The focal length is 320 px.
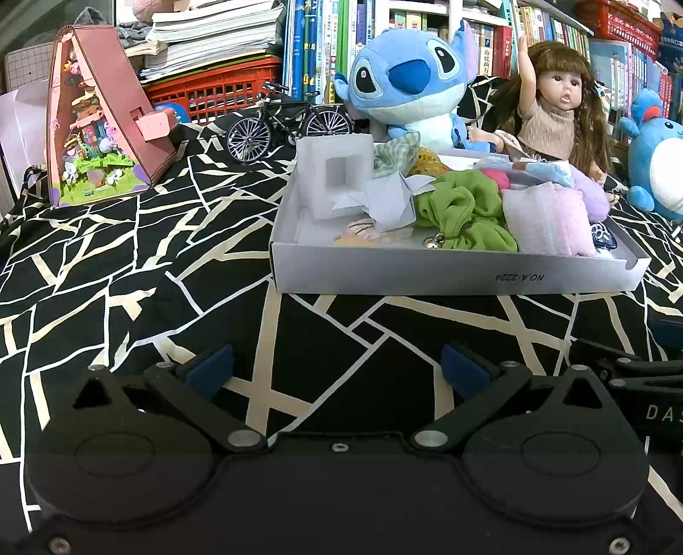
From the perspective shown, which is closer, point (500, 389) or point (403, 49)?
point (500, 389)

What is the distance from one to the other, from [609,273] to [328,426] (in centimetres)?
21.8

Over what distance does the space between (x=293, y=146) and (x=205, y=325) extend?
0.32 metres

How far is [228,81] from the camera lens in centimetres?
37.2

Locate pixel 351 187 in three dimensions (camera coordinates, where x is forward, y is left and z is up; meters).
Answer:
(0.227, -0.009, 0.060)

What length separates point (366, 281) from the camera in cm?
18.1

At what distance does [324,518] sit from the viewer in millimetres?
39

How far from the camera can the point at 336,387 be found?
0.14m

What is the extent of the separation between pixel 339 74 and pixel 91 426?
479 mm

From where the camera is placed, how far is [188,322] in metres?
0.17

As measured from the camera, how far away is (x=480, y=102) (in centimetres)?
41.1

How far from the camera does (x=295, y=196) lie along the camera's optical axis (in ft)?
0.76

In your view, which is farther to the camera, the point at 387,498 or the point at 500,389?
the point at 500,389

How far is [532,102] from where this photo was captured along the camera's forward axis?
0.34 meters

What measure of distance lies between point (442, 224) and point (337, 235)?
0.241 ft

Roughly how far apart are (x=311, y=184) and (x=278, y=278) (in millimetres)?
83

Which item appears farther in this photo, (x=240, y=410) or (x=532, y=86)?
(x=532, y=86)

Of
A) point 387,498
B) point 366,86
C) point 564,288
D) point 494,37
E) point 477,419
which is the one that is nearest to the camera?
point 387,498

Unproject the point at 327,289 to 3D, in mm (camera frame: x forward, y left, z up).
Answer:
(185, 7, -12)

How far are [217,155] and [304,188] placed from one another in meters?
0.25

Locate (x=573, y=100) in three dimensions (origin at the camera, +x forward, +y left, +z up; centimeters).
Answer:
(30.1, -32.1, 23.2)

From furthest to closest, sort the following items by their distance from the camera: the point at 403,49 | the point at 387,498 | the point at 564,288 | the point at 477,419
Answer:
the point at 403,49
the point at 564,288
the point at 477,419
the point at 387,498

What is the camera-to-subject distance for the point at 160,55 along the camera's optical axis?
33.1 centimetres
